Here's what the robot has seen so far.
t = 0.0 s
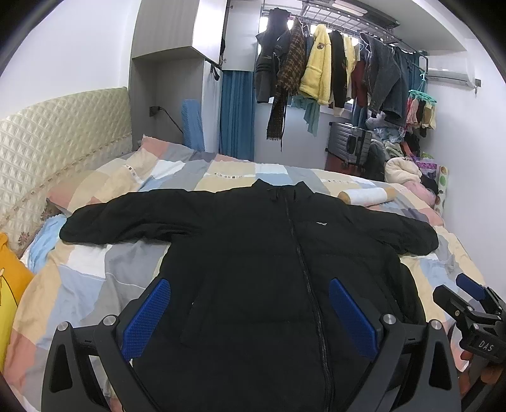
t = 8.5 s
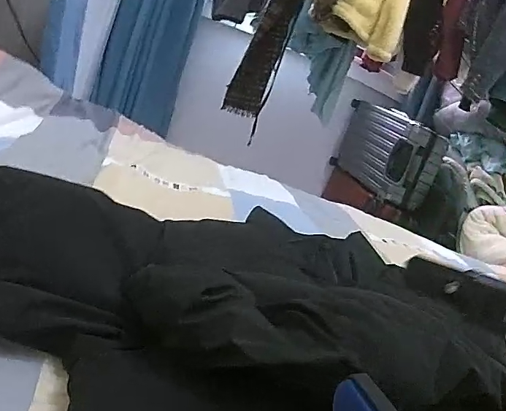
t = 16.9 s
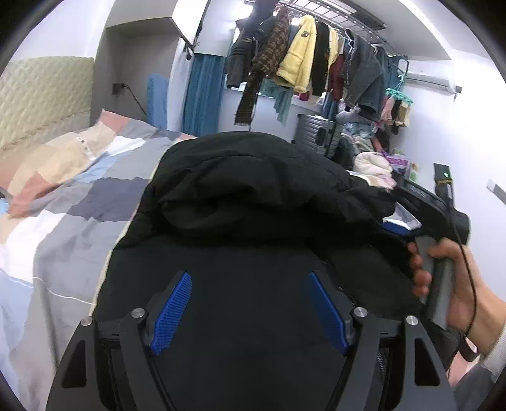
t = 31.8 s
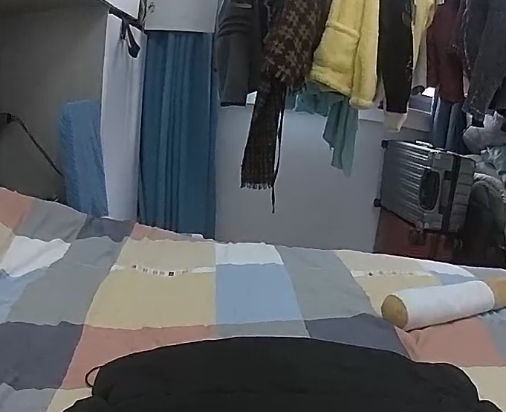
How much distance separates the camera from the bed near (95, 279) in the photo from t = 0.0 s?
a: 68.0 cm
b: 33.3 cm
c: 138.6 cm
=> b
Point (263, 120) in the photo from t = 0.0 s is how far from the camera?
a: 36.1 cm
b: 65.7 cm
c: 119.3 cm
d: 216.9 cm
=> d
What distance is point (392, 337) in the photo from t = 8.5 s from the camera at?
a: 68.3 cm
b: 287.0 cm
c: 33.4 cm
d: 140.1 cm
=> c
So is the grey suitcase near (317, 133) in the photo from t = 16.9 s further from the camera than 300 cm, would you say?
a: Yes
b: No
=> b
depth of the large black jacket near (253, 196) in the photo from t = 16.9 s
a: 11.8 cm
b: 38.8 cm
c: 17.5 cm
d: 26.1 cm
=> d
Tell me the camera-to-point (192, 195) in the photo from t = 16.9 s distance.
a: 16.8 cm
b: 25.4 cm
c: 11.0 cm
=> b
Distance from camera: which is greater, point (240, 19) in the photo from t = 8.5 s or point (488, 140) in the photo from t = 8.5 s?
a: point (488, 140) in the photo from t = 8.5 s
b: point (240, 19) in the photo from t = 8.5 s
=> a
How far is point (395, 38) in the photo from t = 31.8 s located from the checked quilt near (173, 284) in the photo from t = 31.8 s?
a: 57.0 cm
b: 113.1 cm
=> b
